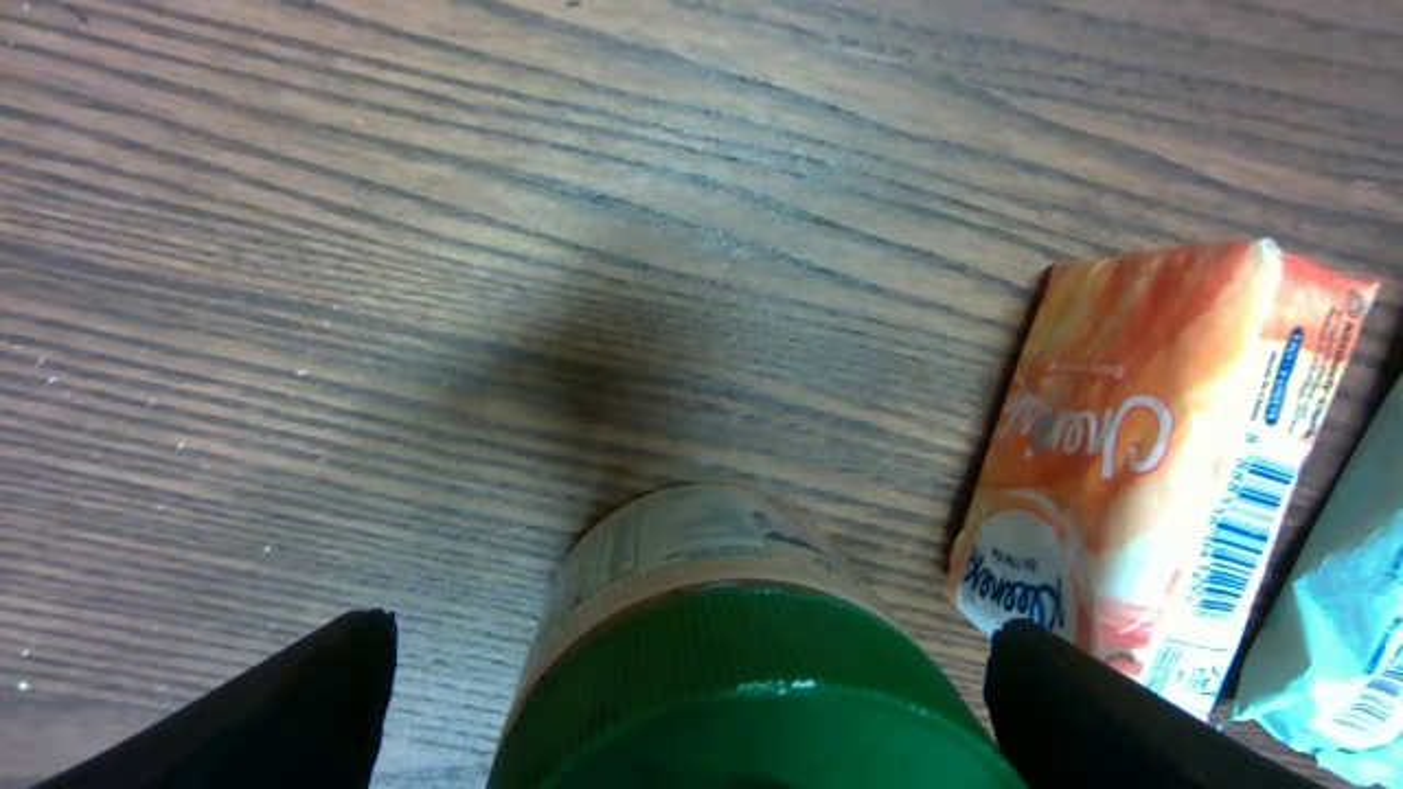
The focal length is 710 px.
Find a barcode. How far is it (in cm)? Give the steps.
Pixel: (1259, 492)
Endpoints: (1205, 616), (1269, 460)
Size in pixels = √((1269 - 1205)² + (616 - 460)²) = 169 px
True size ≈ 2.5 cm
Depth = focal length · true size / size in pixels = 710 · 2.5 / 169 = 10.5 cm
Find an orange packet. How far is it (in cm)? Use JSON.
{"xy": [1191, 340], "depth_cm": 10.7}
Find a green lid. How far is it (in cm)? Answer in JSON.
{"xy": [753, 687], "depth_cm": 6.6}
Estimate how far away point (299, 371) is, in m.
0.14
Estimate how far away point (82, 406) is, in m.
0.14
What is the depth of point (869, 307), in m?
0.15
